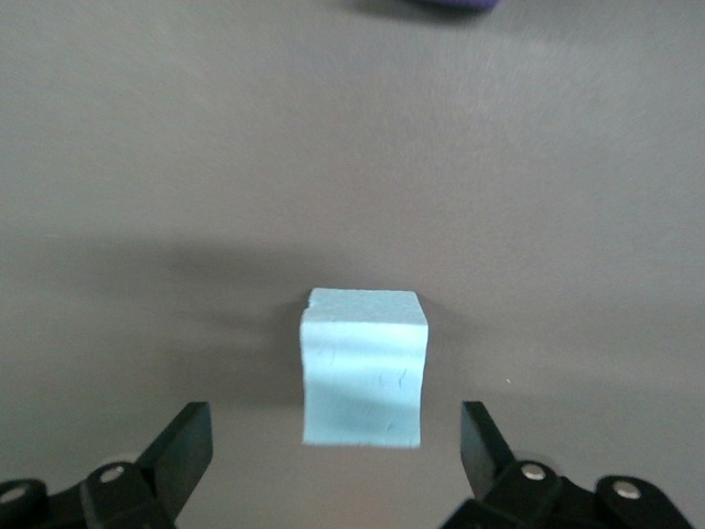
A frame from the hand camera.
How far is point (236, 257) to the blue block located at (364, 365)? Tell me briefly.
Somewhere around 10.5 cm.
Estimate the camera's range to the blue block located at (364, 365). Tell me briefly.
Maybe 19.3 cm.
In three-dimensional space, how far apart are point (183, 182) and point (210, 159)? Answer in a sentence.
It's about 2.1 cm.
camera to point (80, 150) distance pls
Answer in a sentence.
It's about 23.6 cm away.
